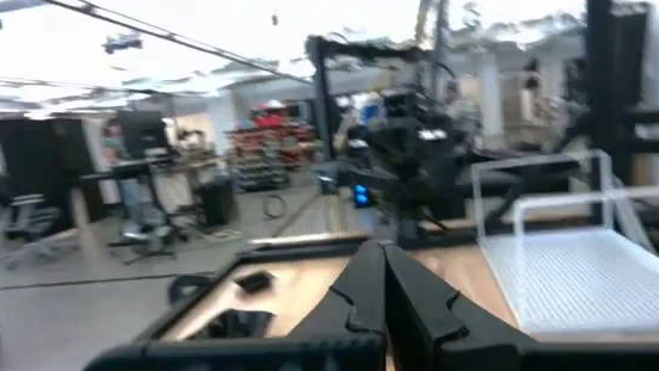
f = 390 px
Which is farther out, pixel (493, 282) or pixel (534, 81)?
Pixel (534, 81)

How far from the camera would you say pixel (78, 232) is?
16.5 ft

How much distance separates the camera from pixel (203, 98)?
15.5 ft

